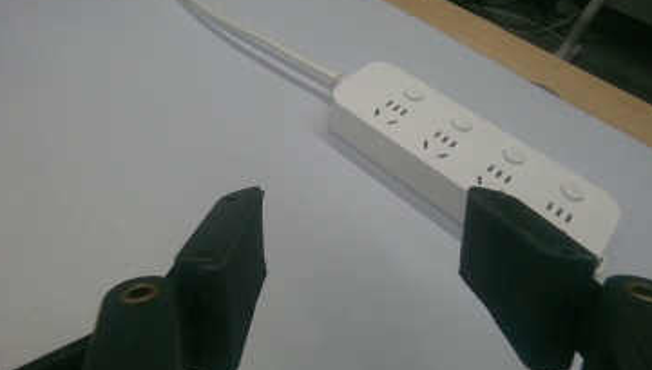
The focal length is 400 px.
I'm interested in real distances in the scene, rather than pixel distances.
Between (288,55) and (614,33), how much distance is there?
205.0cm

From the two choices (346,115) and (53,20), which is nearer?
(346,115)

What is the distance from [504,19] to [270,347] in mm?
1892

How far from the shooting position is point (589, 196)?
0.251m

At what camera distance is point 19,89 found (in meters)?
0.299

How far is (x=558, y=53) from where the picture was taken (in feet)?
5.140

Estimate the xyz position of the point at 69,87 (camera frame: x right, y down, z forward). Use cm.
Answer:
(-20.2, -7.6, 30.6)

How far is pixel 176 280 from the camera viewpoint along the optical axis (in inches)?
2.79

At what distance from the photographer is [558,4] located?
6.004 ft

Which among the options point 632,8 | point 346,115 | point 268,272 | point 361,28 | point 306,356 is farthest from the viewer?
point 632,8

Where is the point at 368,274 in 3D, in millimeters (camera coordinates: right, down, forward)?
(26, 54, 237)

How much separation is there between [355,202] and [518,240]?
189mm

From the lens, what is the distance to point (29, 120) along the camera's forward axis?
282 millimetres

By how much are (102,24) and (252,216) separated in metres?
0.363

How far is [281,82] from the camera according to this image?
334 mm

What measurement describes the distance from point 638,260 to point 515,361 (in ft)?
0.418

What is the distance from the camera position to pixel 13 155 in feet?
0.860

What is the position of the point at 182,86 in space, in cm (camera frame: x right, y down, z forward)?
(-11.8, -8.1, 32.0)

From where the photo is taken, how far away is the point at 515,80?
1.209ft

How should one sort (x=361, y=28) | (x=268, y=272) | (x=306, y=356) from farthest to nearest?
(x=361, y=28)
(x=268, y=272)
(x=306, y=356)

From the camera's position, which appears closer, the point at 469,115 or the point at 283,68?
the point at 469,115

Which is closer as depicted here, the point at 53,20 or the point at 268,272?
the point at 268,272

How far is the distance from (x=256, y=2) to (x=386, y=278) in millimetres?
316
